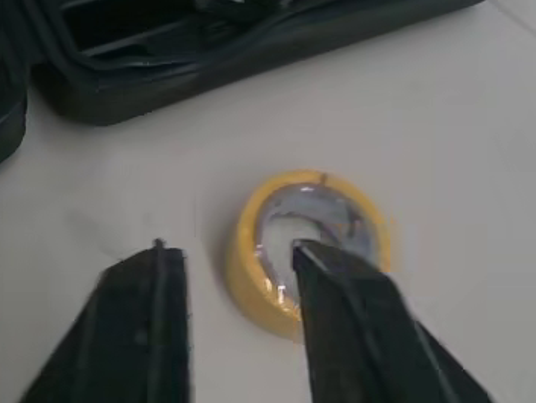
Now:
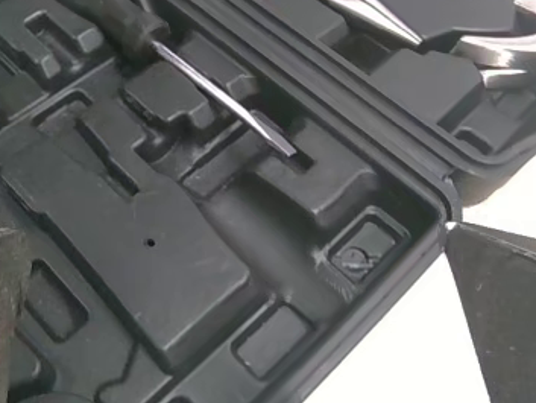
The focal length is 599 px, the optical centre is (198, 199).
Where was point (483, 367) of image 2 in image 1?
on the gripper
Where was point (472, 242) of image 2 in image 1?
on the gripper
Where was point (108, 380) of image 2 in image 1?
out of view
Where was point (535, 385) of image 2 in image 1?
on the gripper
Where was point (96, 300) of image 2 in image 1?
out of view
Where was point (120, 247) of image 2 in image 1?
out of view
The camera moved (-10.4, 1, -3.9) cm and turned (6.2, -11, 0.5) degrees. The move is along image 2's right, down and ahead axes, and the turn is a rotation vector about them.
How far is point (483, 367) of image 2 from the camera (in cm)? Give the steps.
In image 1: it moves with the camera, so can't triangulate
Depth by eye ≈ 8.8 cm
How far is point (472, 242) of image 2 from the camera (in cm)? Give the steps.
In image 1: it moves with the camera, so can't triangulate
Depth by eye ≈ 9.0 cm
